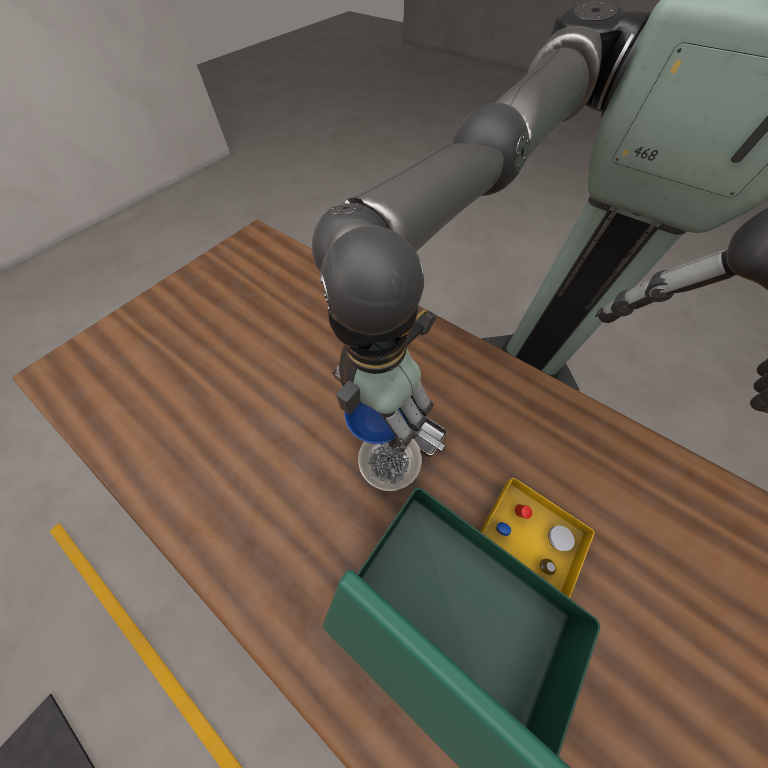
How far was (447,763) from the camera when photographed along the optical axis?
0.387 m

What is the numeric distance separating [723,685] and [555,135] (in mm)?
3854

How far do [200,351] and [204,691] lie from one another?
3.760 feet

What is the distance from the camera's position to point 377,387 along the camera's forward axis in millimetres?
310

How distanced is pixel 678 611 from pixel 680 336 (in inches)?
73.41

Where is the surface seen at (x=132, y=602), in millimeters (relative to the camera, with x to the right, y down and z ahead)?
(-924, 802, 1147)

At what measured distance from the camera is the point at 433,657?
230mm

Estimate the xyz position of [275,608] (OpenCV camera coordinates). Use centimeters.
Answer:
(-16.2, 33.5, 46.6)

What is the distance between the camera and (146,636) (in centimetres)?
109.8

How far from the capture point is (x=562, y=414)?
0.619m

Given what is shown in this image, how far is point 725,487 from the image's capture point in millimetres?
549

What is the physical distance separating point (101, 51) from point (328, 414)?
2901 mm

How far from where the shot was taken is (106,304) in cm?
188.0

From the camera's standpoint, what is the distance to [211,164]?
2678 millimetres

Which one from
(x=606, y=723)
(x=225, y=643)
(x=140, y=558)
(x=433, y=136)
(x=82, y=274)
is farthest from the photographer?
(x=433, y=136)

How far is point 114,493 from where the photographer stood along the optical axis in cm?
54.9

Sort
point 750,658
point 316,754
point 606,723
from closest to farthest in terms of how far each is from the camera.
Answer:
1. point 606,723
2. point 750,658
3. point 316,754

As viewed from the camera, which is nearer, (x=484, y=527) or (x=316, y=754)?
(x=484, y=527)

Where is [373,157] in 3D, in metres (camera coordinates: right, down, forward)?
(-0.092, -1.974, 2.723)

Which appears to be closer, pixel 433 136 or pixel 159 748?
pixel 159 748

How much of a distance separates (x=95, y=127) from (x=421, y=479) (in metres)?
3.049

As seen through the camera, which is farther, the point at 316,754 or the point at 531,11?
the point at 531,11

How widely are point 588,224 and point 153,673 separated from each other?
1.928m
